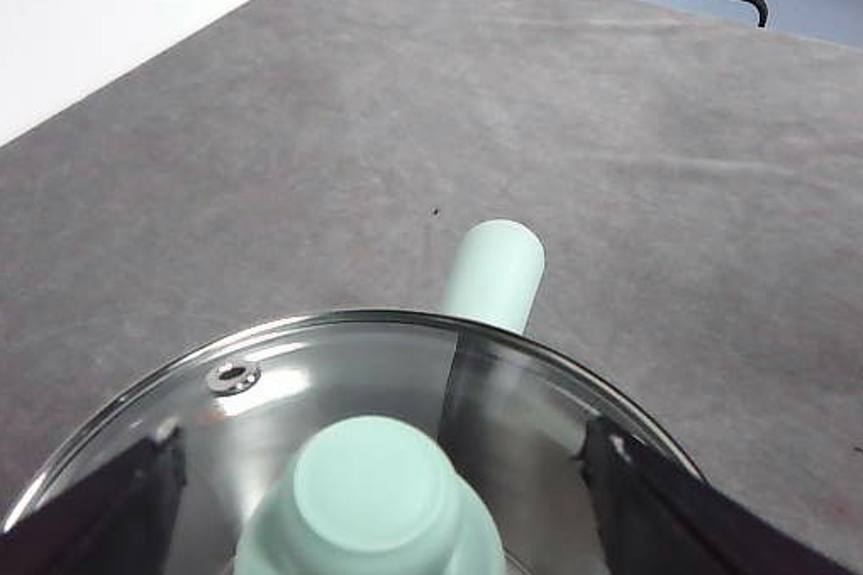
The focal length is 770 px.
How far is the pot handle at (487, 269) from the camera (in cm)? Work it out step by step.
Actual span ≈ 3.0 cm
Edge pixels: (456, 260), (538, 286)
Span in pixels = sqrt((538 - 456)^2 + (286 - 260)^2) = 86 px
Depth = focal length * actual span / span in pixels = 770 * 3.0 / 86 = 26.9 cm
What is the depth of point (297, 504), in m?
0.125
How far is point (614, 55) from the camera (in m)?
0.628
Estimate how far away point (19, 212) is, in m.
0.470
